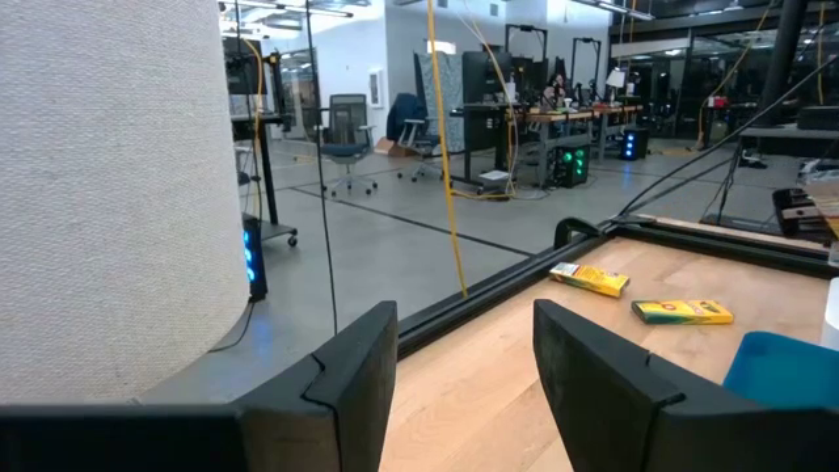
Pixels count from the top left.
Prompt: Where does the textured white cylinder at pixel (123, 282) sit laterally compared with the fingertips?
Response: 10.4 centimetres left

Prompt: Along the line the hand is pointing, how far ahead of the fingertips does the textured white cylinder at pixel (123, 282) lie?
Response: 2.2 centimetres

